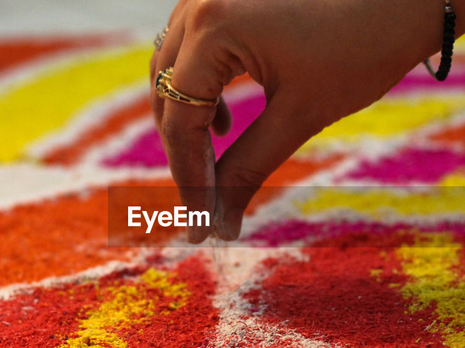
(1) What is the longest measurement of the gold ring at pixel <175, 93>, in cm? A rough figure will do. Write numbers in words.
Solution: two centimetres
